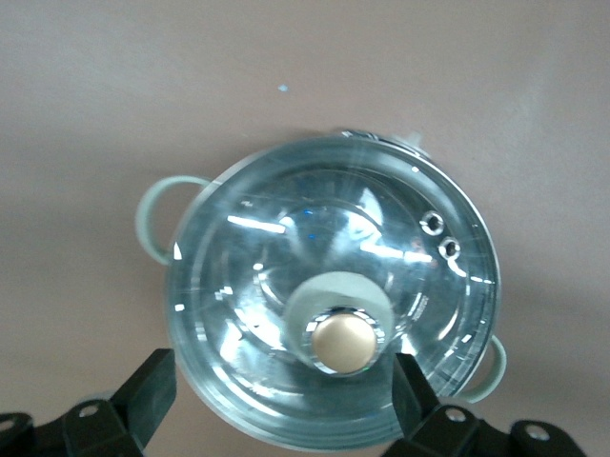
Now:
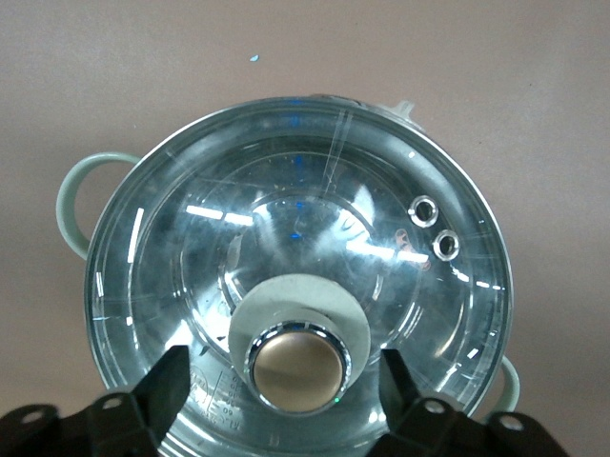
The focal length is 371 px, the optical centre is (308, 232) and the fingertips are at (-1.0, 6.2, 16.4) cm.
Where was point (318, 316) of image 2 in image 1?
[357, 303]
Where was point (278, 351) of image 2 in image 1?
[330, 328]
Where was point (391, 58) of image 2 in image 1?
[399, 89]
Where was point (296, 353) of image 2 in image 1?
[343, 330]
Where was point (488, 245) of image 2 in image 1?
[480, 246]
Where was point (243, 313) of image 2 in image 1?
[298, 302]
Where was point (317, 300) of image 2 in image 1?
[353, 291]
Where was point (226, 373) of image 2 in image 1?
[262, 356]
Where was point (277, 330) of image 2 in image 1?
[328, 314]
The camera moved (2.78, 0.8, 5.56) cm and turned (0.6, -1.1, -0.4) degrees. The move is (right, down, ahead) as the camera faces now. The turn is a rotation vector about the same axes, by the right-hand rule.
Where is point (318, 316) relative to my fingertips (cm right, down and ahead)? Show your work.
In image 1: (357, 303)
Lens distortion: small
With the camera's turn undone = (357, 303) rotated by (-0.6, 1.1, 0.4) degrees = (364, 308)
Disparity in x = 364 − 318 = 46 px
Pixels from centre = 364 − 308 = 56 px
Depth = (focal length × move right − pixels from centre × move ahead) / disparity = (371 × 2.78 − 56 × 5.56) / 46 = (1031.38 − 311.36) / 46 = 720.02 / 46 = 15.7 cm
Right of the camera = (x − centre x) × depth / focal length = (318 − 308) × 15.7 / 371 = 0.4 cm
Down from the camera = (y − centre y) × depth / focal length = (316 − 232) × 15.7 / 371 = 3.6 cm
Offset = (right, down, depth) − fingertips = (0.4, 3.6, 15.7) − (-1.0, 6.2, 16.4) = (1.4, -2.6, -0.7) cm
Would closing now pinch that exact spot? no
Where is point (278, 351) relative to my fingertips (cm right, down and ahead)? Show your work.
In image 1: (330, 328)
Lens distortion: small
With the camera's turn undone = (330, 328) rotated by (-0.6, 1.1, 0.4) degrees = (337, 332)
Disparity in x = 337 − 278 = 59 px
Pixels from centre = 337 − 308 = 29 px
Depth = (focal length × move right − pixels from centre × move ahead) / disparity = (371 × 2.78 − 29 × 5.56) / 59 = (1031.38 − 161.24) / 59 = 870.14 / 59 = 14.7 cm
Right of the camera = (x − centre x) × depth / focal length = (278 − 308) × 14.7 / 371 = -1.2 cm
Down from the camera = (y − centre y) × depth / focal length = (351 − 232) × 14.7 / 371 = 4.7 cm
Offset = (right, down, depth) − fingertips = (-1.2, 4.7, 14.7) − (-1.0, 6.2, 16.4) = (-0.2, -1.5, -1.7) cm
Would closing now pinch that exact spot? maybe
